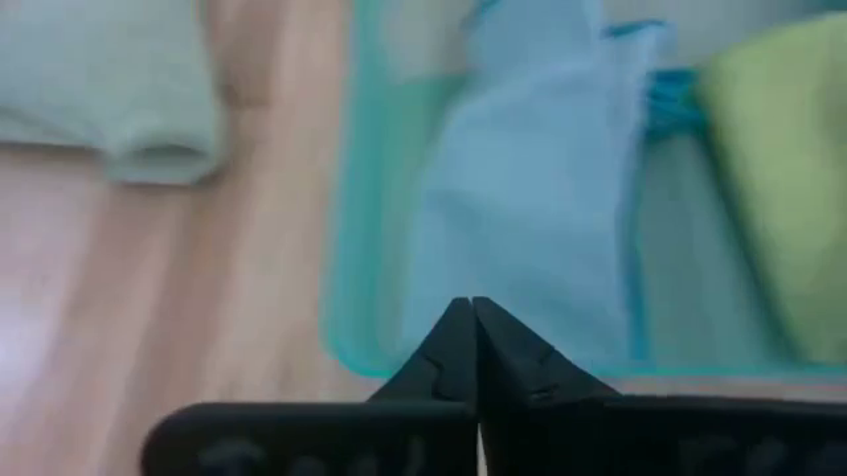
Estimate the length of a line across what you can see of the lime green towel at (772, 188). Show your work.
Actual span ≈ 14.0 cm
Edges: (772, 32), (772, 323)
Span in pixels = 323 - 32 = 291 px
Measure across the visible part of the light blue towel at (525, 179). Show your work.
Actual span ≈ 8.6 cm
Edges: (424, 169), (630, 190)
Span in pixels = sqrt((630 - 424)^2 + (190 - 169)^2) = 207 px
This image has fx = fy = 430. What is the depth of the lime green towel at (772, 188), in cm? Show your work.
Distance from the camera = focal length * actual span / span in pixels = 430 * 14.0 / 291 = 20.7 cm
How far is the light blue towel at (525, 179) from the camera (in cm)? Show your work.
Distance from the camera = focal length * actual span / span in pixels = 430 * 8.6 / 207 = 17.9 cm
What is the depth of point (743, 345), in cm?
19.0
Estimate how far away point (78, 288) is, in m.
0.212
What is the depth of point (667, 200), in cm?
21.8
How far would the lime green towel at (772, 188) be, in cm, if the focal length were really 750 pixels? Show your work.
Distance from the camera = focal length * actual span / span in pixels = 750 * 14.0 / 291 = 36.1 cm
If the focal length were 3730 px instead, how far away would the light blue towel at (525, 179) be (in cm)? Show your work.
Distance from the camera = focal length * actual span / span in pixels = 3730 * 8.6 / 207 = 155.0 cm
